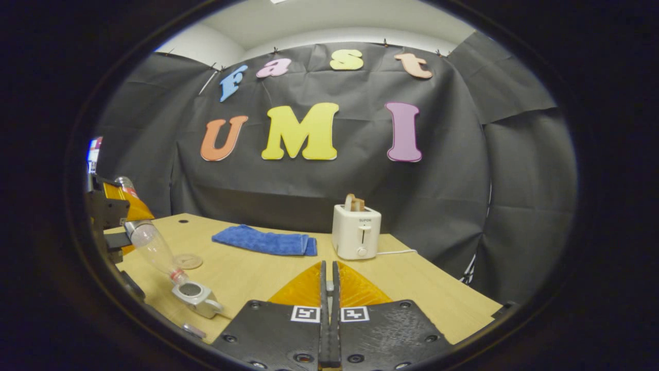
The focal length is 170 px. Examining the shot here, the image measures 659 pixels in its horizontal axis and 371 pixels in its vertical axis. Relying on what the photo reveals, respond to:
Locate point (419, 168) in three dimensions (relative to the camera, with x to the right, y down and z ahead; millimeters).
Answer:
(387, -154, 611)

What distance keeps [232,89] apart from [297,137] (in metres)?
0.676

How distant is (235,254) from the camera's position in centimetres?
45.0

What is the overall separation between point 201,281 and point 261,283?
0.149 metres

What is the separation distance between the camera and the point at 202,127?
0.742 meters

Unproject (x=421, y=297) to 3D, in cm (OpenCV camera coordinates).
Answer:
(20.6, 23.6, 26.4)

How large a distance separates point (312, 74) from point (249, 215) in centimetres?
88.8

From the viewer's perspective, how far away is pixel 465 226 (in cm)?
56.5

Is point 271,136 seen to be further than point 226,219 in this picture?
No

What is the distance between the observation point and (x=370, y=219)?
1.509 feet

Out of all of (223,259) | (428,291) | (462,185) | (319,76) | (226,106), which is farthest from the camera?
(226,106)

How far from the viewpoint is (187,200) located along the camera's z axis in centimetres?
79.9

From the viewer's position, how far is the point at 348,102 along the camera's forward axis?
0.632 m

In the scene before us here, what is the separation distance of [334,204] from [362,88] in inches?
24.61

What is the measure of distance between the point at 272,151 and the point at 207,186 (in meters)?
0.433

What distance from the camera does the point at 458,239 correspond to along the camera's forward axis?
1.895 feet

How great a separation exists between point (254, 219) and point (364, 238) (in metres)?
0.544

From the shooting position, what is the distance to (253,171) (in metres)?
0.735

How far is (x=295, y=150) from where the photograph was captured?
70.0 cm

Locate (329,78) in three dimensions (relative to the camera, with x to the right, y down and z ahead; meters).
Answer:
(0.020, -0.691, 0.637)

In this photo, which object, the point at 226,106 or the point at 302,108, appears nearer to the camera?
the point at 302,108

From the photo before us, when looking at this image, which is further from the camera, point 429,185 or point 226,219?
point 226,219

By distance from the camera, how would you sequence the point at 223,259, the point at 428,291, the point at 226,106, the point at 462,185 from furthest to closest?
the point at 226,106
the point at 462,185
the point at 223,259
the point at 428,291
